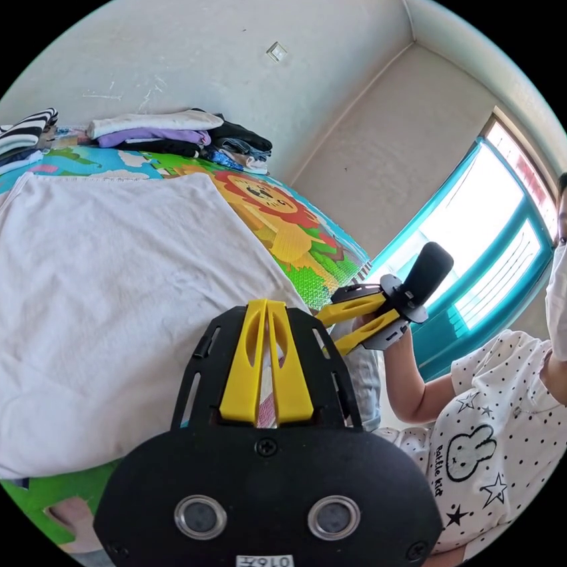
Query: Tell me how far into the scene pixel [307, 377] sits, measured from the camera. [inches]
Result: 2.8 inches
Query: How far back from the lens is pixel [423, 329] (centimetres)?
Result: 182.6 centimetres
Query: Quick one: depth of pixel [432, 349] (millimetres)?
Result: 1808 millimetres
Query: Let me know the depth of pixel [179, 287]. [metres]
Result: 0.166 metres
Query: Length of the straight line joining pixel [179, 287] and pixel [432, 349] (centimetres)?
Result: 268.5 centimetres
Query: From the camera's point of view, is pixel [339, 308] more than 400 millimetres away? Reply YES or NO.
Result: NO
